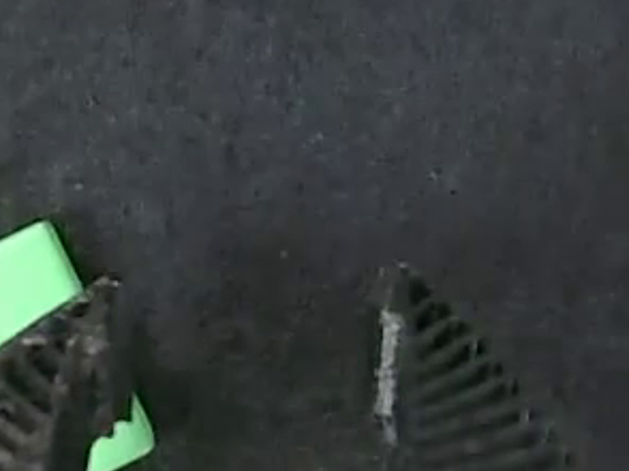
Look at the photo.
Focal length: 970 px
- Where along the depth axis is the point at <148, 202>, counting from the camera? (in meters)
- Roughly 0.142m
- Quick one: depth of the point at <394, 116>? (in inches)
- Roughly 5.8in
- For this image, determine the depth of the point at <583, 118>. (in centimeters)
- Roughly 15.2cm
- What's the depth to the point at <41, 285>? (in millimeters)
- Roughly 131mm
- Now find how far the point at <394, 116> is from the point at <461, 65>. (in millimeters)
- Roughly 13mm
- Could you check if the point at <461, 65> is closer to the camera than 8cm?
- No
